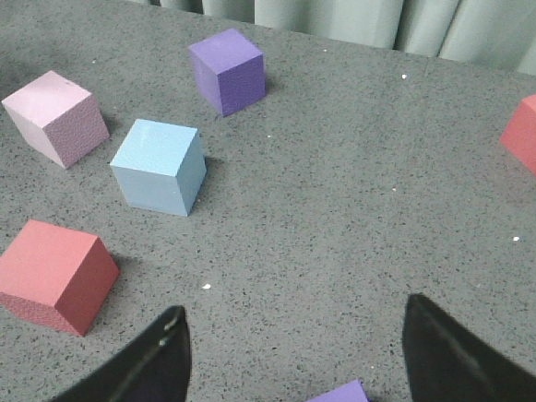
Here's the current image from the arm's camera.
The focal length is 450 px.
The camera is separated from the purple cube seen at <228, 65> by 481 mm.
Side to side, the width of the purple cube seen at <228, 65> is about 84 mm.
